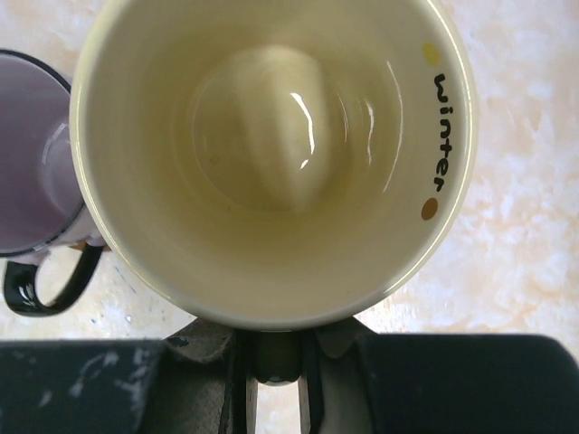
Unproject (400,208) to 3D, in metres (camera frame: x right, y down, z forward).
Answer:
(0.031, -0.003, 0.100)

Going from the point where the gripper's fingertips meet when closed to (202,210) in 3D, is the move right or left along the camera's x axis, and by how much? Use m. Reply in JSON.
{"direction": "left", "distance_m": 0.026}

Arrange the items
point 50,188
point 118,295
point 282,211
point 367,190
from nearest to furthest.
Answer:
point 367,190, point 282,211, point 50,188, point 118,295

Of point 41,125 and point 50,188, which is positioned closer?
point 41,125

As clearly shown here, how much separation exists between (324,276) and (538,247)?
219 millimetres

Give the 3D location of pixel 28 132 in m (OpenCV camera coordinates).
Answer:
(-0.151, -0.051, 0.203)

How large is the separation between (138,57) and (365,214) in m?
0.08

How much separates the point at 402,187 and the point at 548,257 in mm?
206

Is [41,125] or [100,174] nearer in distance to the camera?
[100,174]

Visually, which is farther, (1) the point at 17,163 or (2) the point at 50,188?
(2) the point at 50,188

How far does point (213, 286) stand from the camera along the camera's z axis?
8.8cm

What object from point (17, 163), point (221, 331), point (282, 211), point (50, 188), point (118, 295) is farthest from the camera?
point (118, 295)

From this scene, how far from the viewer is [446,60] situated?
8.3 cm

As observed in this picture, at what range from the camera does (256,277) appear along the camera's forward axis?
0.325 feet

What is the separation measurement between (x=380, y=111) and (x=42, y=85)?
0.509 feet

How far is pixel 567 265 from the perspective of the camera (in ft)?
0.80

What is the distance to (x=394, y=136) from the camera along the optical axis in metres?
0.11

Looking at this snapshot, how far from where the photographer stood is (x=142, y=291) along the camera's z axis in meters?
0.25

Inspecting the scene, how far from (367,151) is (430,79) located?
0.04m

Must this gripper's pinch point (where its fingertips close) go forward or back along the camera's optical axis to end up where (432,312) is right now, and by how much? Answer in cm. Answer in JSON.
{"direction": "forward", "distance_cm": 9.9}

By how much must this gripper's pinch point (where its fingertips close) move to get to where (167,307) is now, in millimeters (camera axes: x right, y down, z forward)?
(-83, 42, 102)

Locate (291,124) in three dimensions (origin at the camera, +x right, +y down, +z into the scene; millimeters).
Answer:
(1, -38, 142)

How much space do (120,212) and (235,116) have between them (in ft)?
0.23

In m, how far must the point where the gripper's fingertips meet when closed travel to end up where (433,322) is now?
0.15

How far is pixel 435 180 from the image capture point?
0.09m

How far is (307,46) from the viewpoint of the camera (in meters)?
0.13

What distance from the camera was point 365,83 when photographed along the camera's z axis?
119mm
